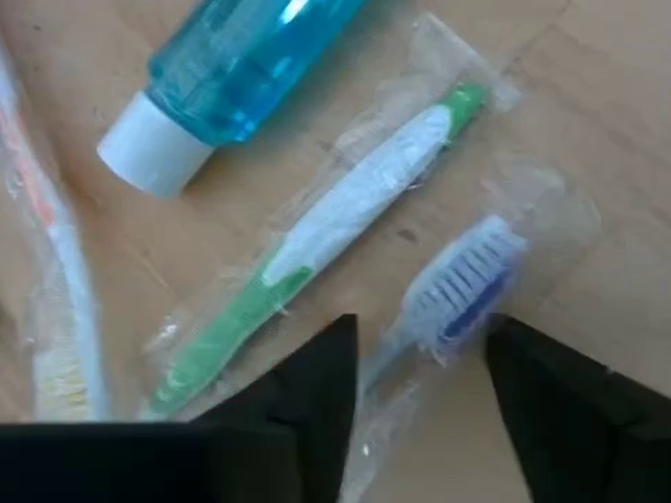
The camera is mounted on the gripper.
Please estimate how far the surface at (646, 38) lies from the teal tube @ (239, 70). Reply in plain English.
Going straight from the surface at (646, 38) to the teal tube @ (239, 70) covers 3.3 in.
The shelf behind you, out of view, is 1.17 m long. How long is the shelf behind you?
1.17 m
Roughly how far is the green toothbrush @ (336, 222) from the wrapped blue-bristled toothbrush @ (462, 285) in the actual scene? Reply in plain English.
Measured point to point, the green toothbrush @ (336, 222) and the wrapped blue-bristled toothbrush @ (462, 285) are 1.2 in apart.
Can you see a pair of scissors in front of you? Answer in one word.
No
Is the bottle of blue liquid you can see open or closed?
The bottle is closed.
I want to know how far the green toothbrush @ (336, 222) is from the camera. Reply in plain English.
The depth of the green toothbrush @ (336, 222) is 3.8 in.
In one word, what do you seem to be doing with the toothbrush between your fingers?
Grasping
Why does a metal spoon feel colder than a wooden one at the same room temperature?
Metal conducts heat away from the skin faster than wood does.
